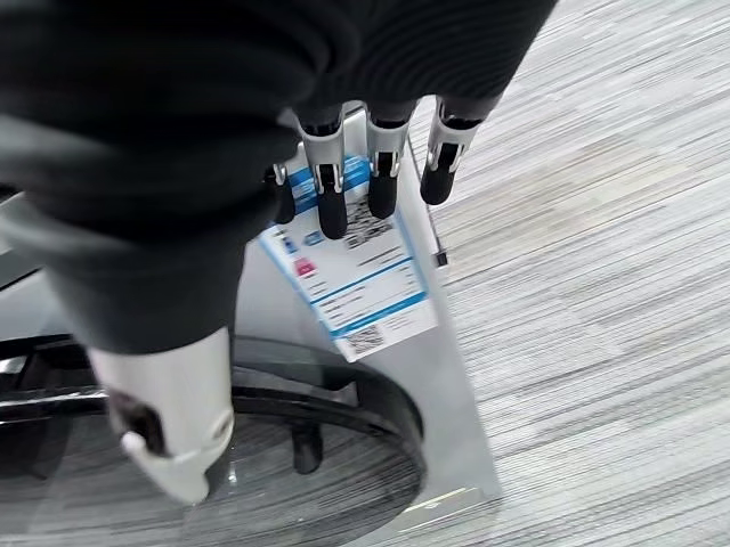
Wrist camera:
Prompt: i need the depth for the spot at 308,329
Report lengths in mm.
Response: 236 mm

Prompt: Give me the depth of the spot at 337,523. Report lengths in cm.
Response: 40.2 cm

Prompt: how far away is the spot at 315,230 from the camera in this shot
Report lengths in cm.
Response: 18.7 cm

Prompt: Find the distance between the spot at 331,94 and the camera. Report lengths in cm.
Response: 7.1 cm

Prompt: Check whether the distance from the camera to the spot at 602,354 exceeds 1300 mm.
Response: No

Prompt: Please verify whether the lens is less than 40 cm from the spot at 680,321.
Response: No

